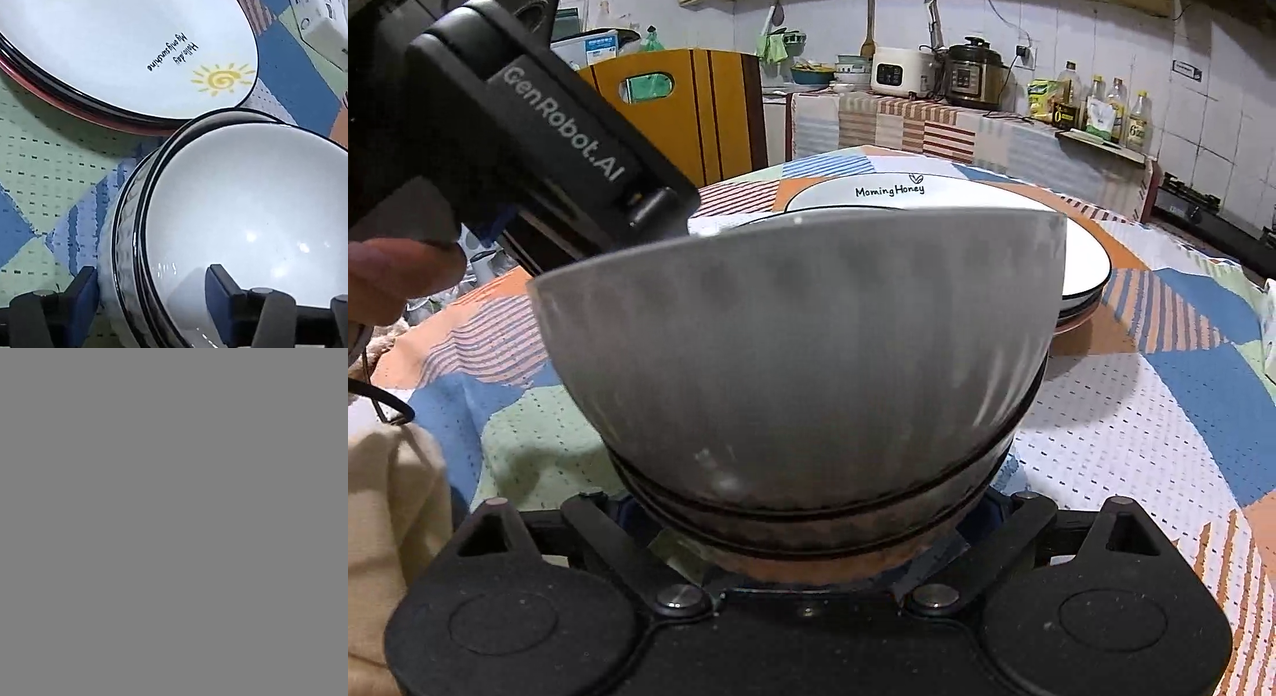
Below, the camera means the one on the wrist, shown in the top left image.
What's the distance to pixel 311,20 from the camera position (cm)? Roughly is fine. 42
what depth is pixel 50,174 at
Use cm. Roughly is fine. 20
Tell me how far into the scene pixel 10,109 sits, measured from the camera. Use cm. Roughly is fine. 20
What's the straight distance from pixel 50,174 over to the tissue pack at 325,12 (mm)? 379
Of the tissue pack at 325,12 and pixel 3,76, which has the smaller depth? pixel 3,76
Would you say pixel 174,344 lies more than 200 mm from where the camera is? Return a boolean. False
